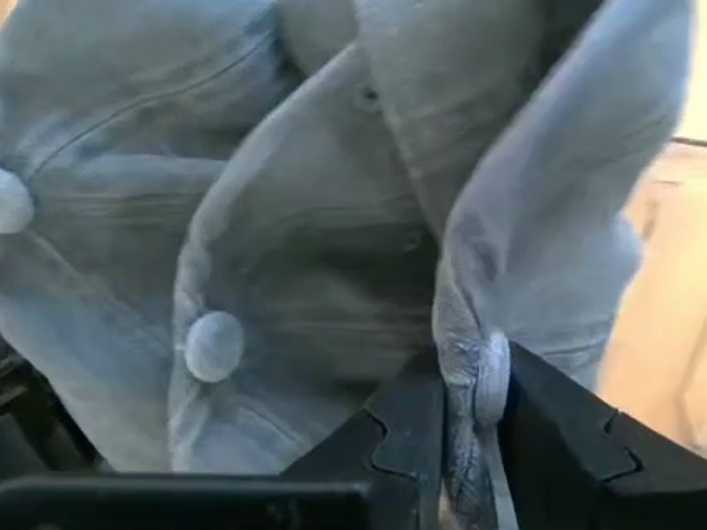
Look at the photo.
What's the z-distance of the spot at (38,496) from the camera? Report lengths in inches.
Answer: approximately 1.4 inches
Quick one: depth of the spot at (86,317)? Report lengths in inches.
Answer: approximately 5.9 inches
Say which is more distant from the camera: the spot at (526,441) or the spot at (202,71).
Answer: the spot at (202,71)
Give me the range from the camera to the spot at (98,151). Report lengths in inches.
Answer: approximately 5.6 inches
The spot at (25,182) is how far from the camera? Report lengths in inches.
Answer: approximately 5.5 inches
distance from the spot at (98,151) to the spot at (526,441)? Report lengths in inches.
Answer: approximately 4.9 inches
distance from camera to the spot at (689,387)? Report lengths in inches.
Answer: approximately 12.6 inches
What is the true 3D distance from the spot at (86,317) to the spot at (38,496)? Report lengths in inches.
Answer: approximately 4.9 inches
